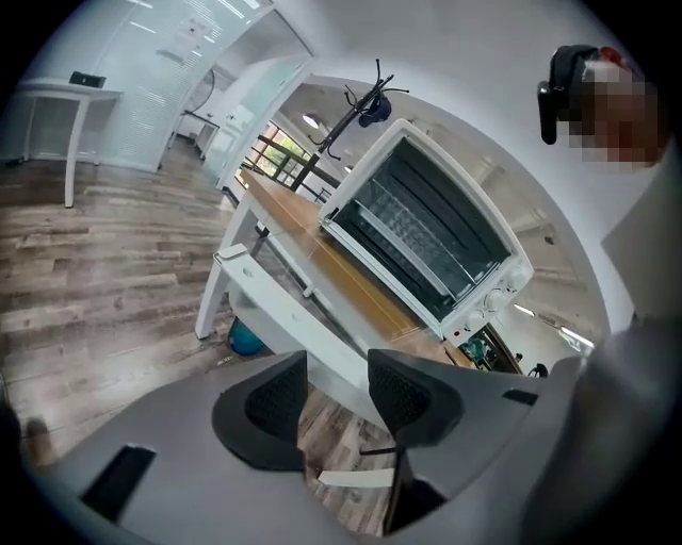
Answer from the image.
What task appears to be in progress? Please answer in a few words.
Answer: Opening or closing an oven door
How far does the spot at (285, 155) lie from the point of view of this shot? Roughly is fine. Answer in a sentence.
Answer: The spot at (285, 155) sits about 174 cm away.
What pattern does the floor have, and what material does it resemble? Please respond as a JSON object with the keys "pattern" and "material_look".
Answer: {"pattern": "planks", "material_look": "wood"}
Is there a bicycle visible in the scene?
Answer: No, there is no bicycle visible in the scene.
Compared with the oven at (426, 230), is the spot at (341, 273) farther from the camera? Answer yes or no.
Answer: No.
